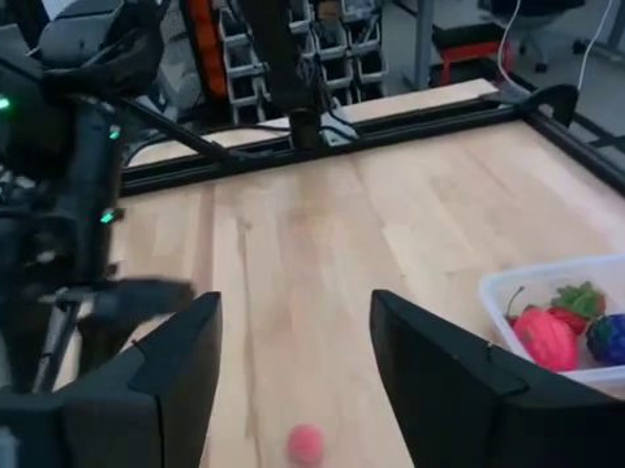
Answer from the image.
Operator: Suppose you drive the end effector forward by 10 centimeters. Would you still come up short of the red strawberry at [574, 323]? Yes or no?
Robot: Yes
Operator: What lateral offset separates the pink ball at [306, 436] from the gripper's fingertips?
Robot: 3.6 centimeters right, approximately.
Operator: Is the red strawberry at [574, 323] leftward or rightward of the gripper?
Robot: Going by the photo, right.
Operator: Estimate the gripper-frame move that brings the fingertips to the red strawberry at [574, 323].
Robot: Move 28.4 centimeters right, 15.4 centimeters down and 23.7 centimeters forward.
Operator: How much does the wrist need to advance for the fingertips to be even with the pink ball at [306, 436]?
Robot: The pink ball at [306, 436] is 19.4 centimeters ahead.
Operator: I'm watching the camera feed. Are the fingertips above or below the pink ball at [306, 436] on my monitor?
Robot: The fingertips appear above the pink ball at [306, 436] in the picture.
